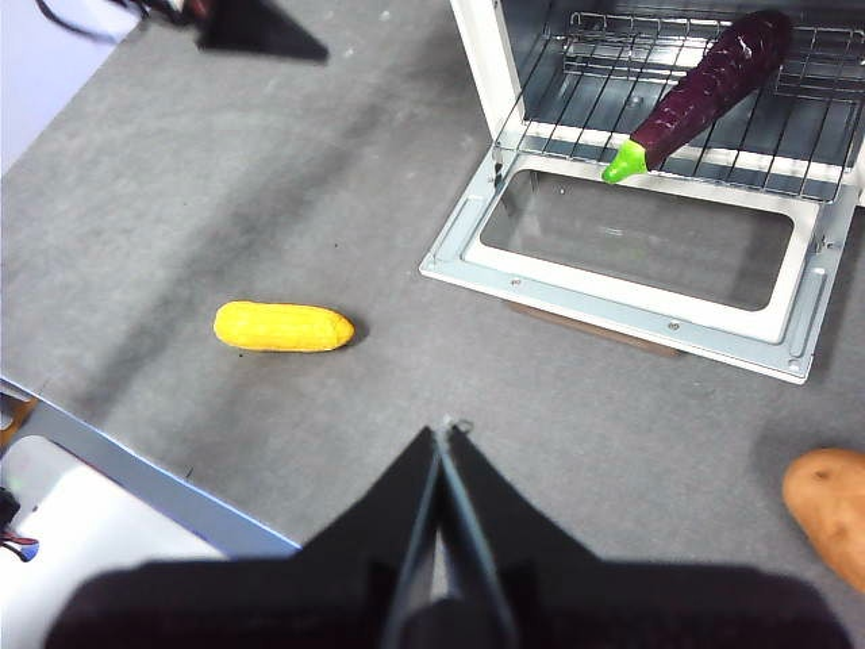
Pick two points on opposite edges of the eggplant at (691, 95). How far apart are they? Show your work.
Real span ≈ 3.7 cm
Edge pixels: (678, 83), (717, 118)
Apparent span = √((717 − 678)² + (118 − 83)²) = 52 px
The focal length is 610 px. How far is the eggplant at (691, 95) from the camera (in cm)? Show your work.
Distance from the camera = focal length × real span ÷ apparent span = 610 × 3.7 ÷ 52 = 43.4 cm
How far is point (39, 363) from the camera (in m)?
0.64
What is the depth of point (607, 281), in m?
0.46
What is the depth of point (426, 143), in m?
0.63
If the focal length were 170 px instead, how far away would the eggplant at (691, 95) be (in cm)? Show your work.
Distance from the camera = focal length × real span ÷ apparent span = 170 × 3.7 ÷ 52 = 12.1 cm
